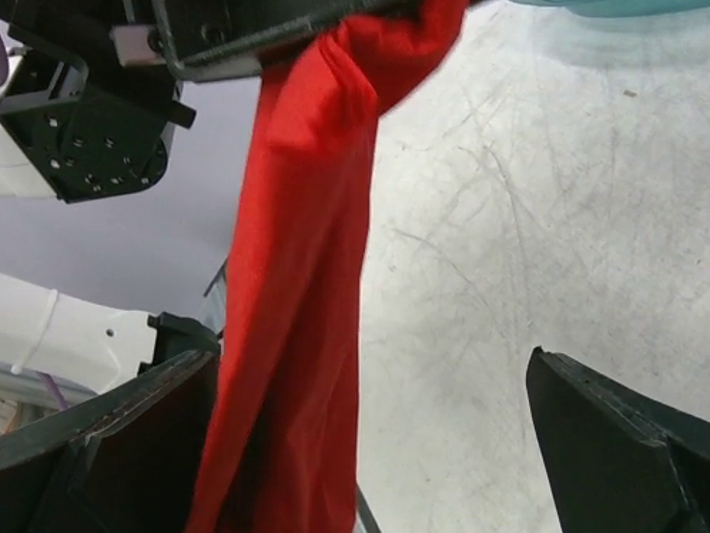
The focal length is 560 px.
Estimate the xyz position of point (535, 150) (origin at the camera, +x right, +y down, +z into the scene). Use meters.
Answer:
(0.138, -0.088, 0.425)

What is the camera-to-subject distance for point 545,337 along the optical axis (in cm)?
35.4

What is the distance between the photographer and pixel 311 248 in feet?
0.326

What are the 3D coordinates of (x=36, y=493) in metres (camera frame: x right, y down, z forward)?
(-0.040, 0.028, 0.070)

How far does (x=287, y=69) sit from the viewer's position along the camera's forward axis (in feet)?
0.431

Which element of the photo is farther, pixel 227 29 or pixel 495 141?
pixel 495 141

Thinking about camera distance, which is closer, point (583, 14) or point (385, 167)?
point (583, 14)

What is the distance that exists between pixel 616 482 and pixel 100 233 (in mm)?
728

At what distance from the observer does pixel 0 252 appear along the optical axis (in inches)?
26.81

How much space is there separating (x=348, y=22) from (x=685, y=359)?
265 millimetres

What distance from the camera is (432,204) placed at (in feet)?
1.629

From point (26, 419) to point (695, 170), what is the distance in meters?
0.813

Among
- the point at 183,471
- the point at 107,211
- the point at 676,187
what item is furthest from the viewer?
the point at 107,211

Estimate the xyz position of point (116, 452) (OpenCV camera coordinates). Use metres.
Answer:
(-0.039, 0.030, 0.091)

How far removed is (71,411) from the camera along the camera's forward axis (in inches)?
3.85

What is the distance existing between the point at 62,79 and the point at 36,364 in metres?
0.251

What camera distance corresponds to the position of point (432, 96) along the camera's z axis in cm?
56.4

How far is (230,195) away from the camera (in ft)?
2.492

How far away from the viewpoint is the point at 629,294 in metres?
0.321

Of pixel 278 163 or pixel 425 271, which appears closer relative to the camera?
pixel 278 163

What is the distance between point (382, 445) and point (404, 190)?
9.40 inches

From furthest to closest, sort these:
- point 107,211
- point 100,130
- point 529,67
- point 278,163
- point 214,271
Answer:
point 214,271 → point 107,211 → point 529,67 → point 100,130 → point 278,163

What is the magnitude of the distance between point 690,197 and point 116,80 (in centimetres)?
30.7
